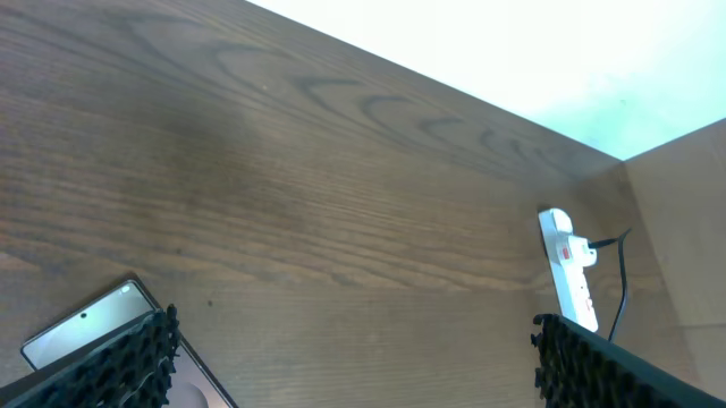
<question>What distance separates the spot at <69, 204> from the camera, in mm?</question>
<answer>293 mm</answer>
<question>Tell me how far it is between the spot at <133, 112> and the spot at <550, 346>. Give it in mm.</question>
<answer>386 mm</answer>
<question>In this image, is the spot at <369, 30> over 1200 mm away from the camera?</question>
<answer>nope</answer>
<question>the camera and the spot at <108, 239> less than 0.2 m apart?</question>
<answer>nope</answer>
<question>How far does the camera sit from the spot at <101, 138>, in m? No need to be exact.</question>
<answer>0.32 m</answer>
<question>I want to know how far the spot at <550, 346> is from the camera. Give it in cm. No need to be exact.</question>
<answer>9 cm</answer>
